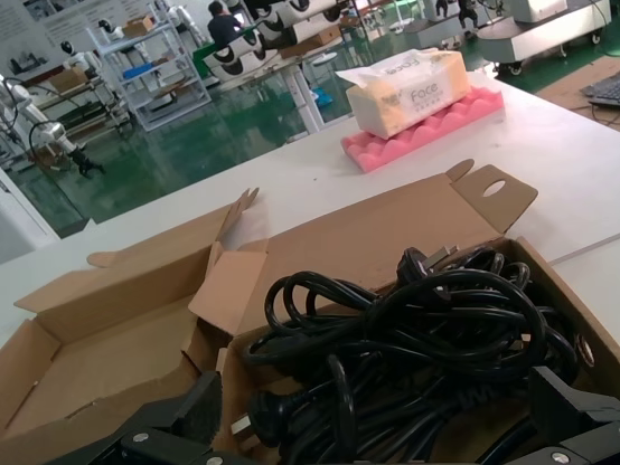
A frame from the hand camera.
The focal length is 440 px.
<question>What distance is the tissue pack from the camera at, in cm? Return JSON.</question>
<answer>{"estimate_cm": 59.2}</answer>
<question>The tissue pack: how wide, in cm? Return JSON.</question>
<answer>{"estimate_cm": 16.9}</answer>
